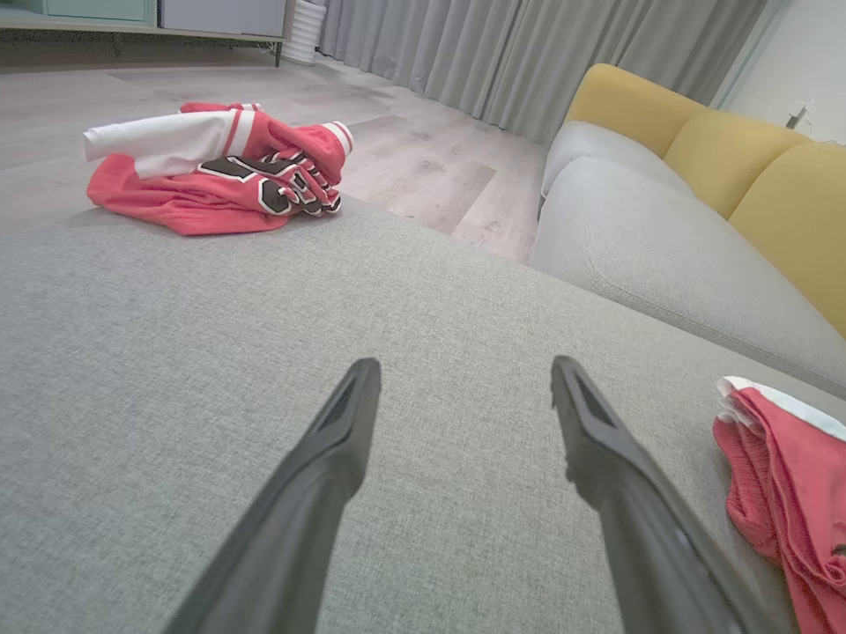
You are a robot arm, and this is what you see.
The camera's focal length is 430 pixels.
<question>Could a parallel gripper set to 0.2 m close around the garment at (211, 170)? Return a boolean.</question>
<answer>true</answer>
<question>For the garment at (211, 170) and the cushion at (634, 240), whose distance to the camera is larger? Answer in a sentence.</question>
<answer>Comparing how far the garment at (211, 170) and the cushion at (634, 240) are from the camera, the farther is the cushion.</answer>
